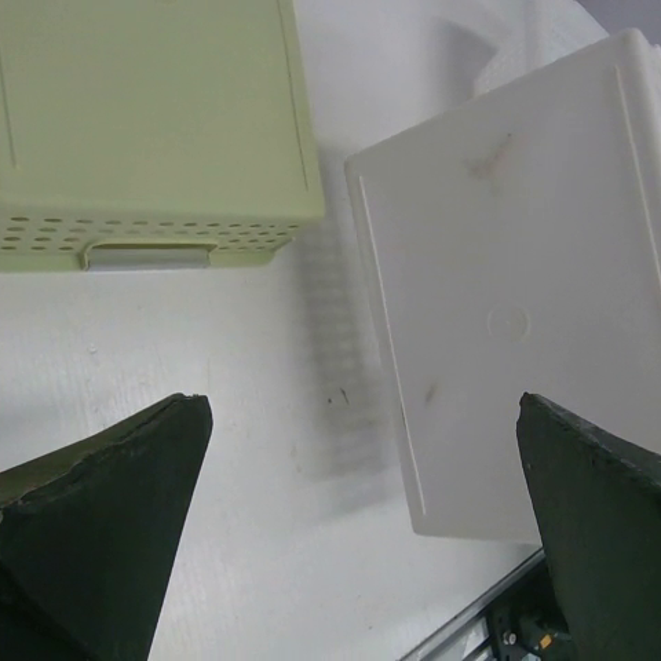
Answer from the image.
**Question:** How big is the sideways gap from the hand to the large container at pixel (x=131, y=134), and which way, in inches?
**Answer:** 4.8 in to the left

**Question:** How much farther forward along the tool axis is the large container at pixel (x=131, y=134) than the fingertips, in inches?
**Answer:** ~7.1 in

